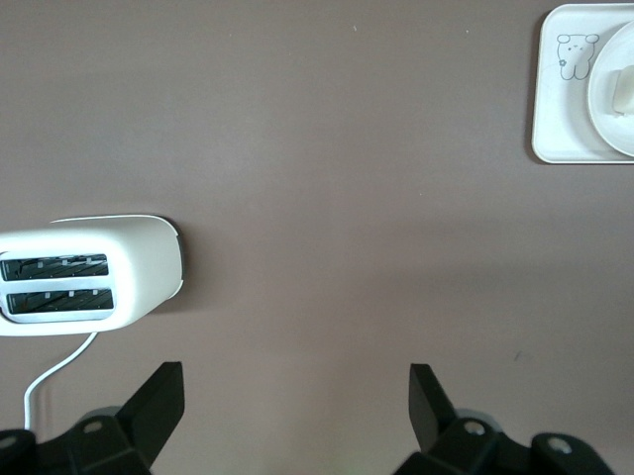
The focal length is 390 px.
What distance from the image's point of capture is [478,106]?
0.57 meters

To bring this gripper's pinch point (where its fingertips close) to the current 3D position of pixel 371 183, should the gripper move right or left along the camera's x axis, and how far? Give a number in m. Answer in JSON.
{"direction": "right", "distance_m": 0.090}

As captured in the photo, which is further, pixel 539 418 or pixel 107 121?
pixel 539 418

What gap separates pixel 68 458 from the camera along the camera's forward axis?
3.77 inches

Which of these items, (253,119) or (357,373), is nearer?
(253,119)

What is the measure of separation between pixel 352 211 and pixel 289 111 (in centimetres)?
17.8

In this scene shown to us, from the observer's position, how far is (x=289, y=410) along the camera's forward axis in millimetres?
644

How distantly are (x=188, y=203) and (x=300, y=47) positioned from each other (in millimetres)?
288

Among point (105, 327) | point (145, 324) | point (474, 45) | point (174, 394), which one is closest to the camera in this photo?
point (174, 394)

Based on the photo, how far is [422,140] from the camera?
582 mm

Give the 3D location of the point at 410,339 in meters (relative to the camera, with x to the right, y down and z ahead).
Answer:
(0.148, 0.161, 0.626)

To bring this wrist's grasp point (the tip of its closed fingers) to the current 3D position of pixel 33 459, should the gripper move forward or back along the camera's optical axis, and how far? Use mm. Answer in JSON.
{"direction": "back", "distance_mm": 67}

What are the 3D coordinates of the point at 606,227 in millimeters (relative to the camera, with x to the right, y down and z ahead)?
(452, -23, 600)

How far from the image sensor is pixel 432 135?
581 millimetres

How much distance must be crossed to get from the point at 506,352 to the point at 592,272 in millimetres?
187

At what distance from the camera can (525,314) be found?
62.0 centimetres

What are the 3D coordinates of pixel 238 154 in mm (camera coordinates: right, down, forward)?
(-125, -133, 585)

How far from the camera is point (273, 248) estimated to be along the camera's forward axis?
60.6 cm

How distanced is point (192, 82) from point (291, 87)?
0.15 metres

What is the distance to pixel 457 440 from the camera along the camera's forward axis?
0.328 feet

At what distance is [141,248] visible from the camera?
0.48 m

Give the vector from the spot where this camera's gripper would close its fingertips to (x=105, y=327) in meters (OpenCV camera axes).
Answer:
(-0.249, 0.041, 0.296)

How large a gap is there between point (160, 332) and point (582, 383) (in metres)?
0.71

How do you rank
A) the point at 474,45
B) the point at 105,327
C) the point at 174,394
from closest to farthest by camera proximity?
1. the point at 174,394
2. the point at 105,327
3. the point at 474,45

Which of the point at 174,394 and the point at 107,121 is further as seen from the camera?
the point at 107,121

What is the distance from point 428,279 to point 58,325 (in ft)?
1.68

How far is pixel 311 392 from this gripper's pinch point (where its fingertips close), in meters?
0.51
